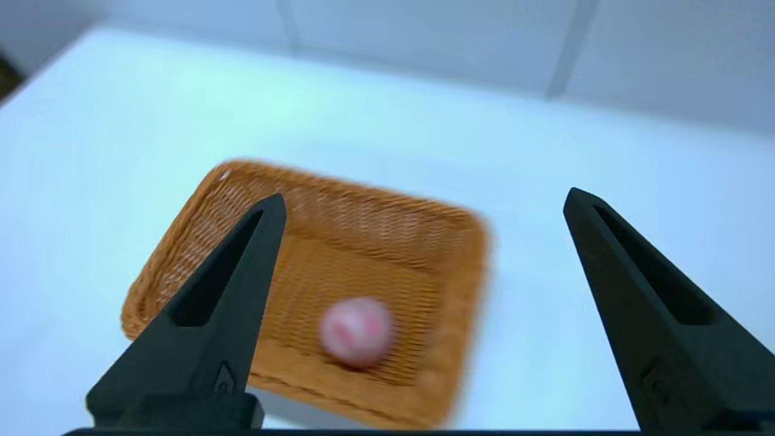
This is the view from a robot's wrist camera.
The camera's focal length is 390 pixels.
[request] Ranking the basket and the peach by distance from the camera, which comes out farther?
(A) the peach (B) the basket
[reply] B
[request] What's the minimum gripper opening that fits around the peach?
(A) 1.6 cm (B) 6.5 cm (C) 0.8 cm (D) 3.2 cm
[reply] B
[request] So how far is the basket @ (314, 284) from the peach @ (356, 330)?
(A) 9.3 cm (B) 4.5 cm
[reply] A
